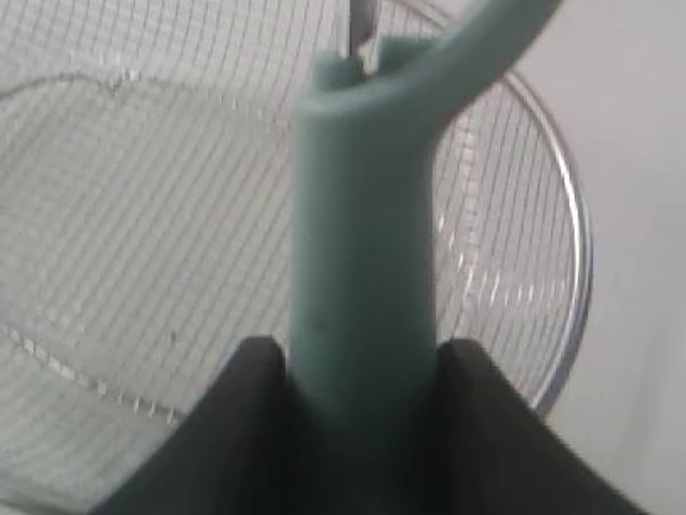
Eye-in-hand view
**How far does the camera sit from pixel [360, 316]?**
106 millimetres, roughly.

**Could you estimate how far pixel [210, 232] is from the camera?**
Maybe 340 millimetres.

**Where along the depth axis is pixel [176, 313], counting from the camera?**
I'd estimate 327 millimetres.

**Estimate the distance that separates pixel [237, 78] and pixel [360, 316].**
About 274 millimetres apart.

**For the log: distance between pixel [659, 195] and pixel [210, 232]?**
About 188 millimetres apart.

